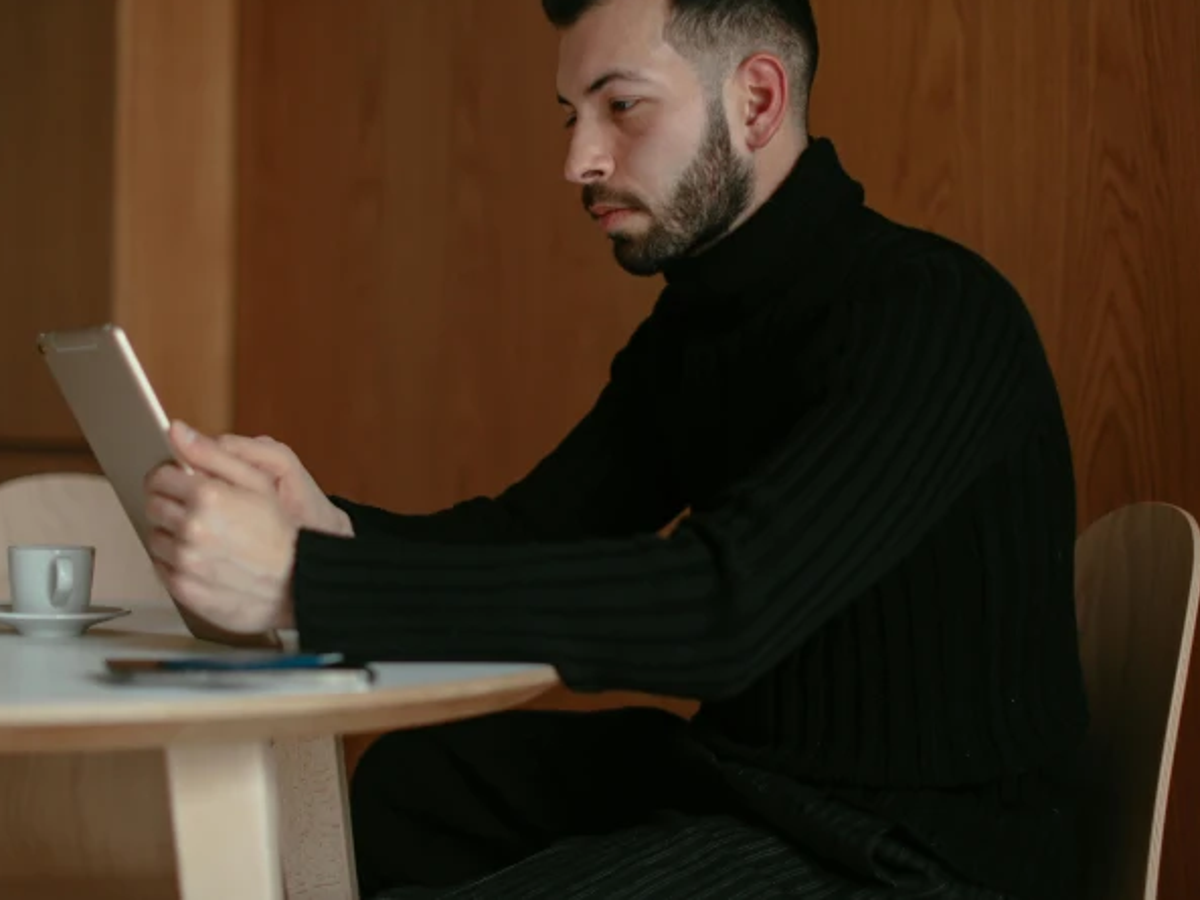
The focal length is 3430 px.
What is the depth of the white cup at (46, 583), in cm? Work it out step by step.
Opposite edges: (8, 578), (92, 578)
True size ≈ 5.0 cm
Size in pixels = 92 - 8 = 84 px
Depth = focal length * true size / size in pixels = 3430 * 5.0 / 84 = 204.2 cm
